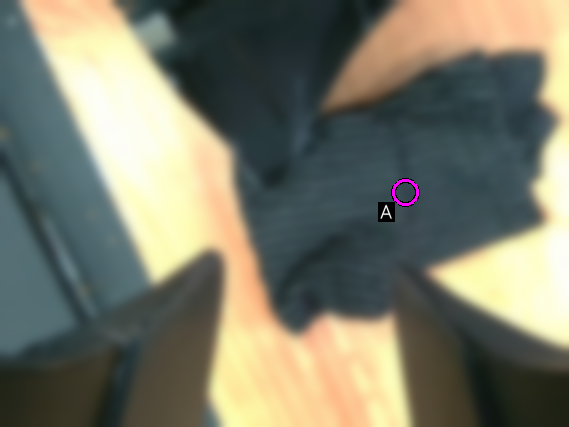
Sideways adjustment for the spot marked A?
4.8 cm to the right
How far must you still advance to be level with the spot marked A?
approximately 7.3 cm
